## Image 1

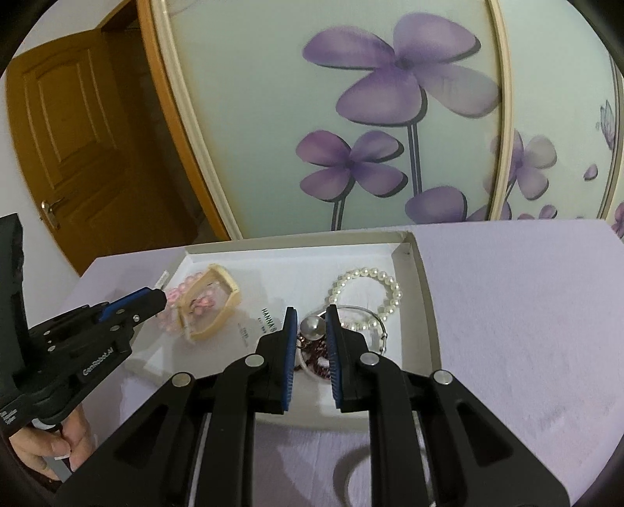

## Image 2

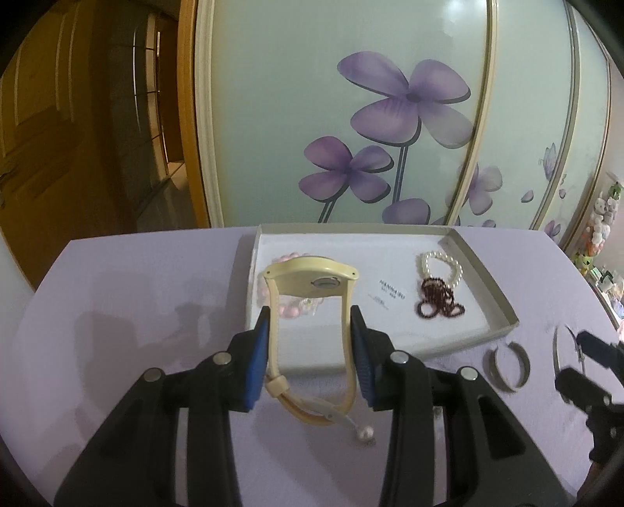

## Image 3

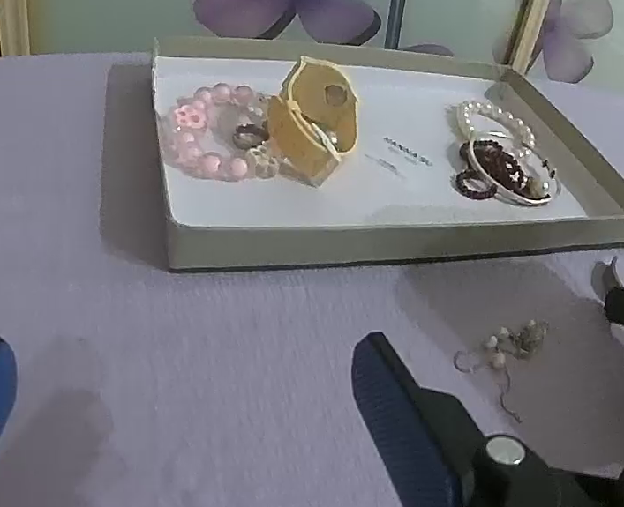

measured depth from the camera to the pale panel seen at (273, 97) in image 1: 0.471 m.
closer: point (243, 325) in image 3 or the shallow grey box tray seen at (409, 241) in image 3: Point (243, 325) in image 3.
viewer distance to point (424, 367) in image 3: 0.218 m.
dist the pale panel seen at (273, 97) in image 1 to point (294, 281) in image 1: 0.455 m.
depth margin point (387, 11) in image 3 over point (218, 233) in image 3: 0.546 m.
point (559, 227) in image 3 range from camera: 0.274 m.
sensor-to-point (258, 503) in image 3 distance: 0.163 m.
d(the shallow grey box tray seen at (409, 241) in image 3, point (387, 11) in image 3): 0.627 m.
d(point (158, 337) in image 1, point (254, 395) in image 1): 0.225 m.
